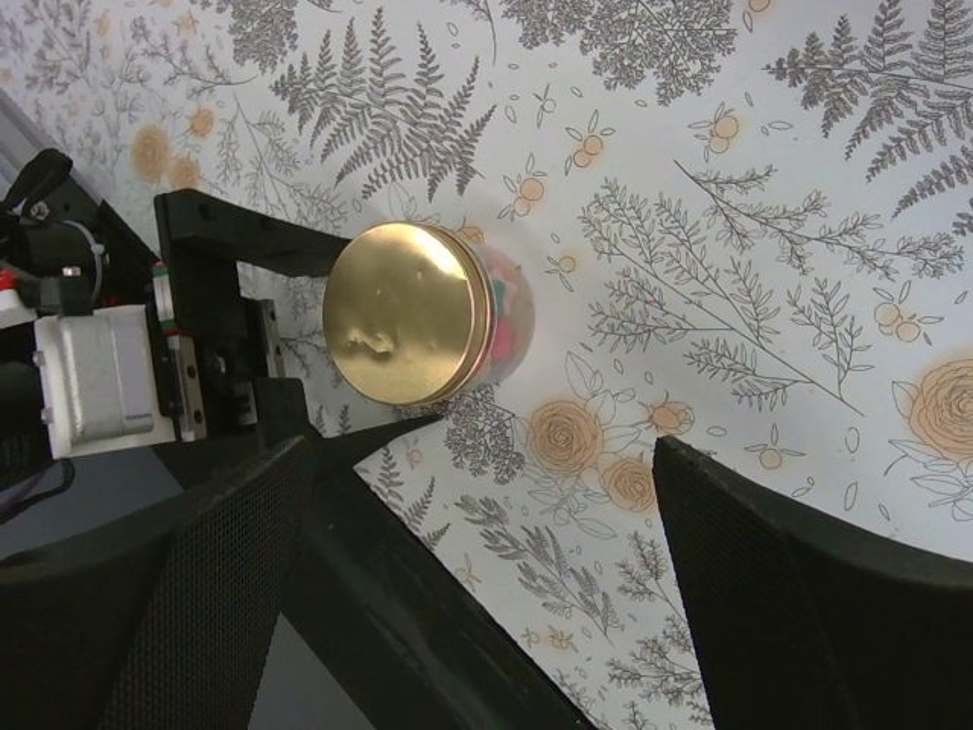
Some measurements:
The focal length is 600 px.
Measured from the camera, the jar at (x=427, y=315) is 257 millimeters away.
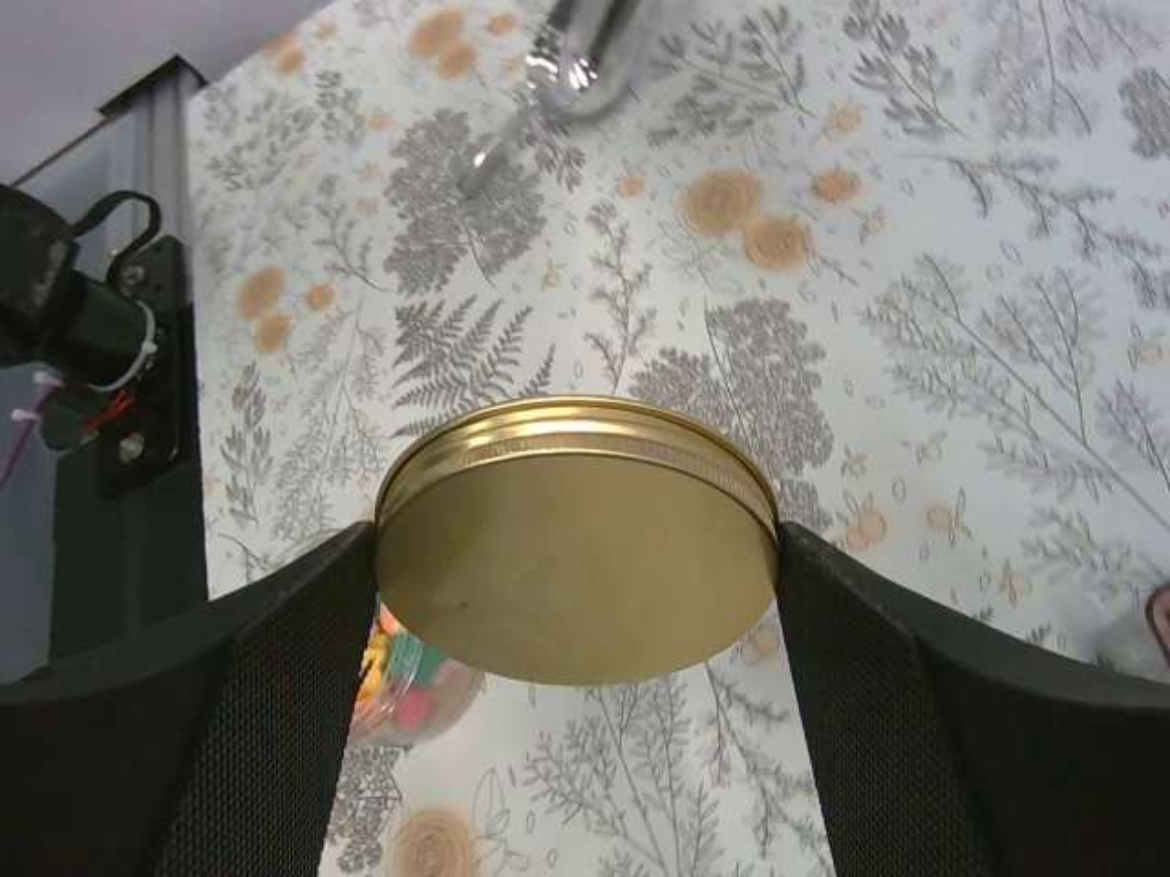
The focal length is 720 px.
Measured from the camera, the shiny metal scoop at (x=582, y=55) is 384 millimeters away.
